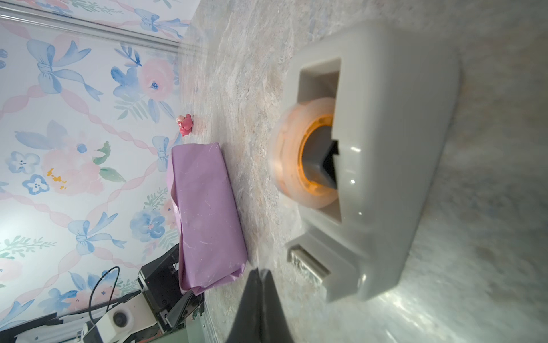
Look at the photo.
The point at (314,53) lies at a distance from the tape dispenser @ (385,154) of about 4.8 cm.
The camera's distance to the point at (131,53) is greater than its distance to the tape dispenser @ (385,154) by 63.0 cm.
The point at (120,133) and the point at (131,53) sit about 27.6 cm from each other.
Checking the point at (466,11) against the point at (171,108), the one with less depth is the point at (466,11).
